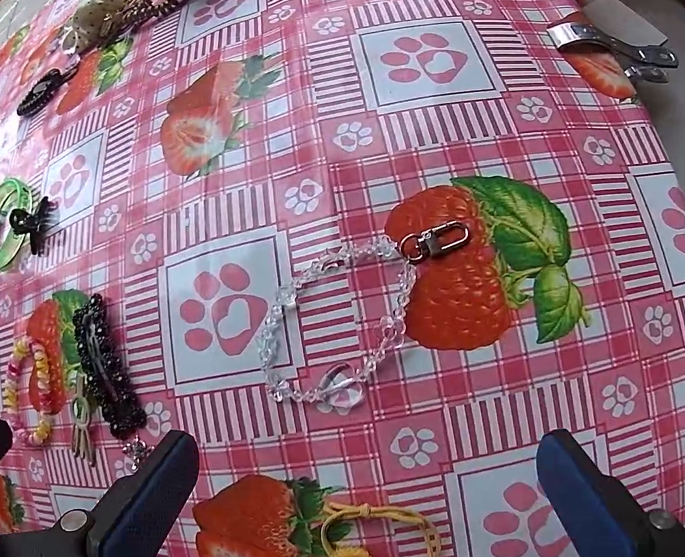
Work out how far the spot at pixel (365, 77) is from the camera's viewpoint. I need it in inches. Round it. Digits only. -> 8
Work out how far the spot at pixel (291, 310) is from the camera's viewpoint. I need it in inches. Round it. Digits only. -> 7
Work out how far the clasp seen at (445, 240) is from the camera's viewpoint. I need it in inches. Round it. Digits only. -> 7
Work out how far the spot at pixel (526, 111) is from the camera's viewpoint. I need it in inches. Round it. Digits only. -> 7
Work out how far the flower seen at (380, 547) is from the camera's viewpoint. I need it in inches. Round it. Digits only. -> 6
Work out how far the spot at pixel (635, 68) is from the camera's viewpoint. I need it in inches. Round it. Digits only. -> 8
